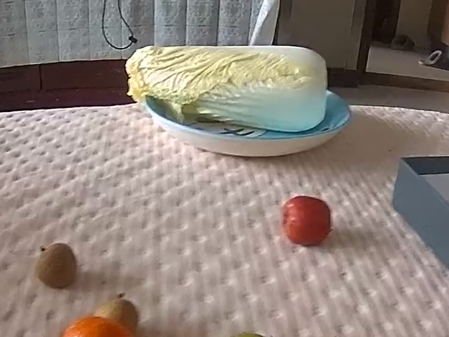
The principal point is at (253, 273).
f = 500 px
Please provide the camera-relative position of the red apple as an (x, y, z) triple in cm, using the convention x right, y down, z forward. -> [3.9, -1.5, 32.5]
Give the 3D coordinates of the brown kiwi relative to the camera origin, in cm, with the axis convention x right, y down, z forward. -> [-11.1, 1.3, 27.6]
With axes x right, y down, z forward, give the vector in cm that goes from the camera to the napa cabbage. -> [-1.6, -14.5, 44.4]
